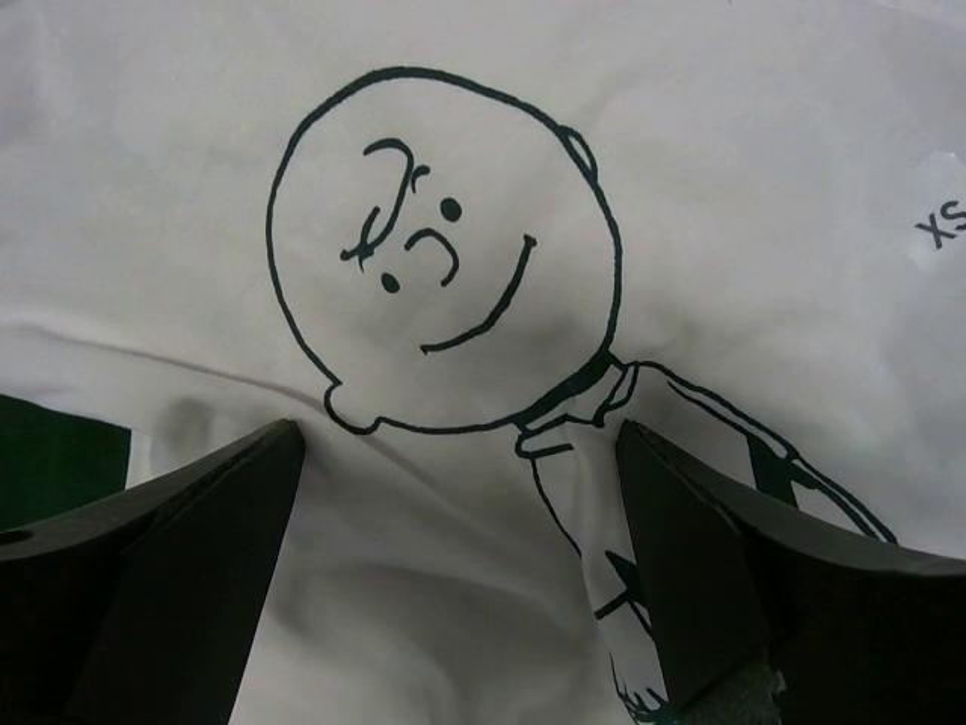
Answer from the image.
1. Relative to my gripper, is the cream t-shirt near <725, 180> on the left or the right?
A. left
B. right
B
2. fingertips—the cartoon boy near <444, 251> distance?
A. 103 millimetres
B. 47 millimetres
B
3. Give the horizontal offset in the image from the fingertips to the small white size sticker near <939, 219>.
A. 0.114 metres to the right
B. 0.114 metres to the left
A
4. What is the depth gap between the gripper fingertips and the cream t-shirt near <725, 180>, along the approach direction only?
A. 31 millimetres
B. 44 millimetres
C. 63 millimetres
B
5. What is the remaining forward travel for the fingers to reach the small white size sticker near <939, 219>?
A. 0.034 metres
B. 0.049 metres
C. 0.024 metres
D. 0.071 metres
A
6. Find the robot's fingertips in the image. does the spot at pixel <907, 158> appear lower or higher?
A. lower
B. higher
B
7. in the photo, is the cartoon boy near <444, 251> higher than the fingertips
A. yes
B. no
A
